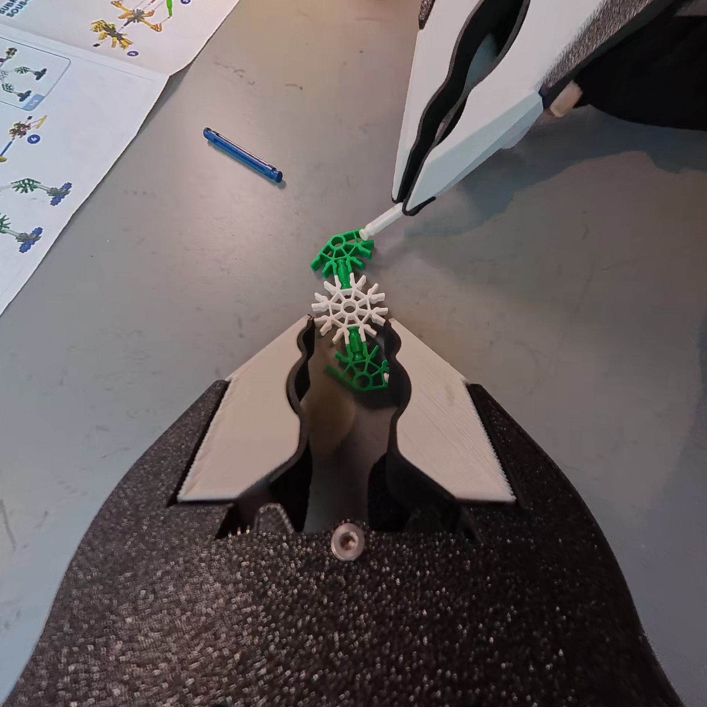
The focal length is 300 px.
Depth-wise, which is further back, the surface at (x=314, y=115) or the surface at (x=53, y=574)? Answer in a sentence.
Of the surface at (x=314, y=115) and the surface at (x=53, y=574), the camera is farther from the surface at (x=314, y=115).

Which would the camera see as farther away: the surface at (x=107, y=26) or the surface at (x=700, y=507)? Answer in a sentence.
Depth comparison of the surface at (x=107, y=26) and the surface at (x=700, y=507): the farther is the surface at (x=107, y=26).

Estimate the real-world distance between the surface at (x=131, y=275) and the surface at (x=271, y=88). Answer in a sentence.
A straight line from the surface at (x=131, y=275) to the surface at (x=271, y=88) would be 15 centimeters long.

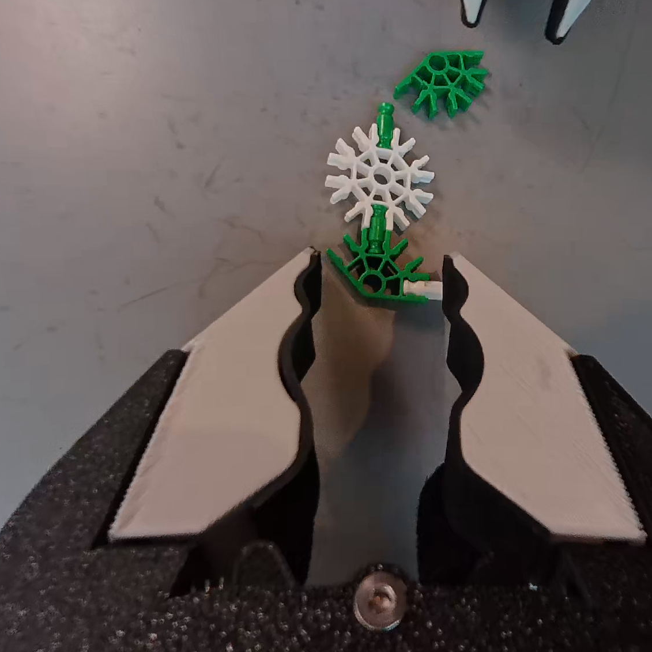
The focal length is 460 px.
Estimate the real-world distance between the surface at (x=315, y=330) and the surface at (x=388, y=560). Answer in a sentence.
A straight line from the surface at (x=315, y=330) to the surface at (x=388, y=560) would be 8 centimeters long.

